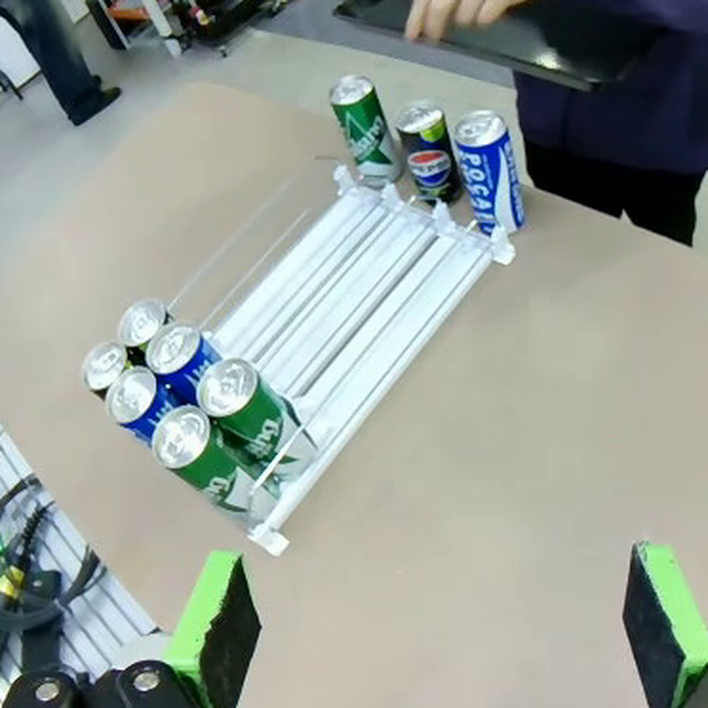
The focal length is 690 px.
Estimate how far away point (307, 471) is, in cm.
61.2
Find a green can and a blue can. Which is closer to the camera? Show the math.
Green can: at (354, 99), depth ≈ 70.0 cm
Blue can: at (482, 136), depth ≈ 62.1 cm
Comparison: 62.1 < 70.0
Answer: blue can
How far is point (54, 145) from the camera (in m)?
2.752
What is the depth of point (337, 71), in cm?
248.1
